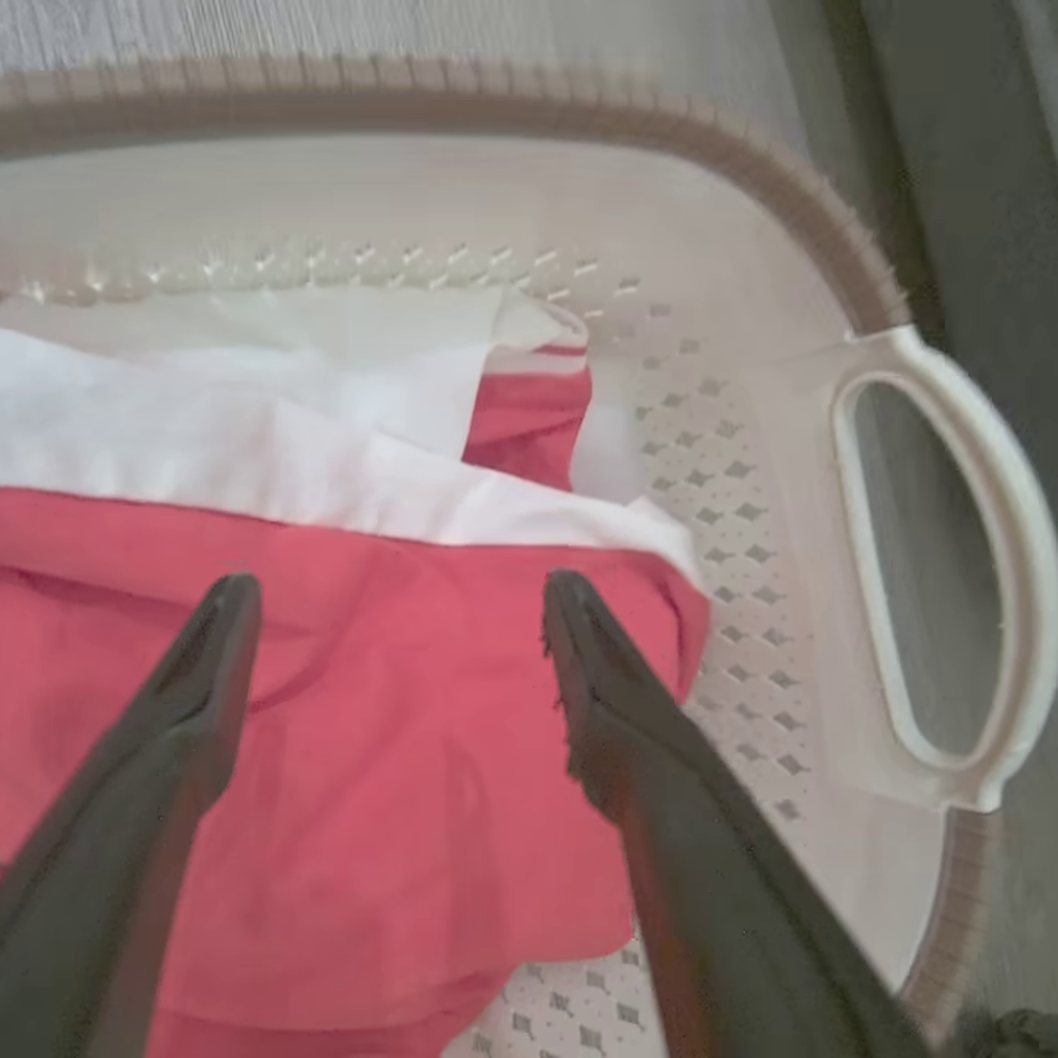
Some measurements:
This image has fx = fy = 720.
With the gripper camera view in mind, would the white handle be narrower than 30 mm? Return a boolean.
false
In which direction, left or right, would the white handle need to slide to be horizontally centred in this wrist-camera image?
left
